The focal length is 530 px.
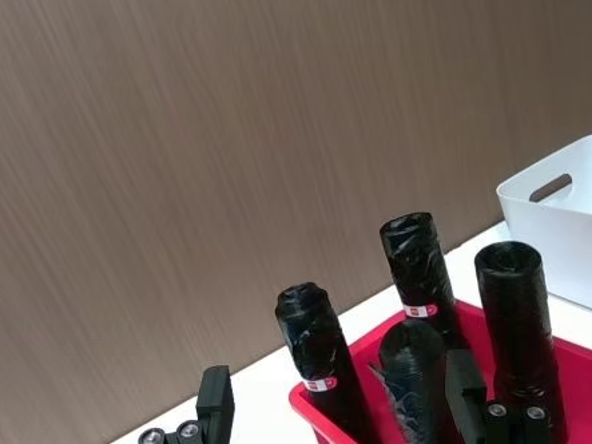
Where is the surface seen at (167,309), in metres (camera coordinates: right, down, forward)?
(-0.131, 0.089, 0.549)

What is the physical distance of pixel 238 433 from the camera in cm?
51.4

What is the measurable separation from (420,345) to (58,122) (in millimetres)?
379

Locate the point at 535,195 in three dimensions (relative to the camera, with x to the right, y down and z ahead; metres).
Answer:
(0.280, -0.031, 0.603)

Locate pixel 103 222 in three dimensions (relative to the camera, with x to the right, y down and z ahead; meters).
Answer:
(-0.183, 0.000, 0.510)

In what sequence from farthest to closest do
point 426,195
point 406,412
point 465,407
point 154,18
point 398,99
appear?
1. point 426,195
2. point 398,99
3. point 154,18
4. point 406,412
5. point 465,407

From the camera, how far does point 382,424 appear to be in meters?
0.464

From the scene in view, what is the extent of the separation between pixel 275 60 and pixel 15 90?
24.7cm

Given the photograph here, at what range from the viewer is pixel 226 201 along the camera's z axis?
0.556m

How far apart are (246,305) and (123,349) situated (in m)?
0.133

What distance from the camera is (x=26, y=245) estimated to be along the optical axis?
48.6cm

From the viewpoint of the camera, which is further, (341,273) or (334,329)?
(341,273)

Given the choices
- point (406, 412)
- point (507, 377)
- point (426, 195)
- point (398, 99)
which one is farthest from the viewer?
point (426, 195)

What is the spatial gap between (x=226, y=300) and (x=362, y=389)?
207mm

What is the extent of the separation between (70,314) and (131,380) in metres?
0.094

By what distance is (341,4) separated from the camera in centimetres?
56.8

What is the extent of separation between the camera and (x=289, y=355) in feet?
1.976

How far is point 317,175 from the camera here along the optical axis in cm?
59.5

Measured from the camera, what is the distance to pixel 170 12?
50.2 cm

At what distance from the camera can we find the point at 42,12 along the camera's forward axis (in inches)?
18.17

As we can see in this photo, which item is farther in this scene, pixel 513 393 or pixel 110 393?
pixel 110 393

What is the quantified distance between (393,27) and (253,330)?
1.255 ft
